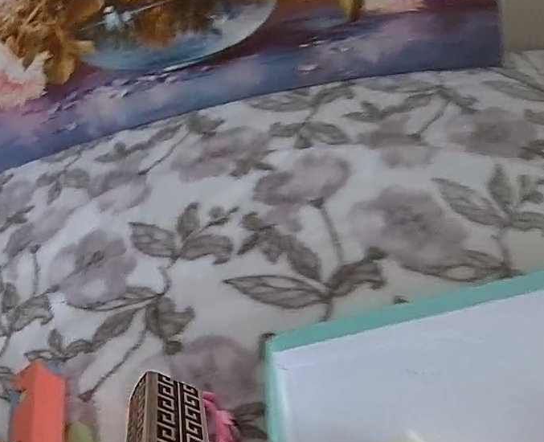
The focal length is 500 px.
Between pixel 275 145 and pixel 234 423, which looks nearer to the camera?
pixel 234 423

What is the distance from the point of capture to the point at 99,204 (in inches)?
14.65

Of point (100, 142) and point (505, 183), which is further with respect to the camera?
point (100, 142)

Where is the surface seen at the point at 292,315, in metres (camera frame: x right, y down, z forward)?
(0.012, 0.053, 0.276)

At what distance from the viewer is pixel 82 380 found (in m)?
0.270

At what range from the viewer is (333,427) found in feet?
0.739

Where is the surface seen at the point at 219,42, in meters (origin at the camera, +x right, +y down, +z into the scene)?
(-0.037, -0.154, 0.405)

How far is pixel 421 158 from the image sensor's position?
0.347 metres

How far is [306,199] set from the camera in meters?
0.337

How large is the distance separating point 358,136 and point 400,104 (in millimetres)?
56

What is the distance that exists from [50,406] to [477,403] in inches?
8.94

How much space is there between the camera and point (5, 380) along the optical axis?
0.913ft

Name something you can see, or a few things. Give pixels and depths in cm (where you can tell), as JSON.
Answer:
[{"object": "glass bowl", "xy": [181, 31]}, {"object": "coral-orange plastic block", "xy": [37, 411], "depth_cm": 22.6}]

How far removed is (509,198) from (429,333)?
127 millimetres

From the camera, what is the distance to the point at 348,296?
279 mm

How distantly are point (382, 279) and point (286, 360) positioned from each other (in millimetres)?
79

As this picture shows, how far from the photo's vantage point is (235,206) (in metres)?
0.346

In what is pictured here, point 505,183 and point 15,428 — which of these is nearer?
point 15,428
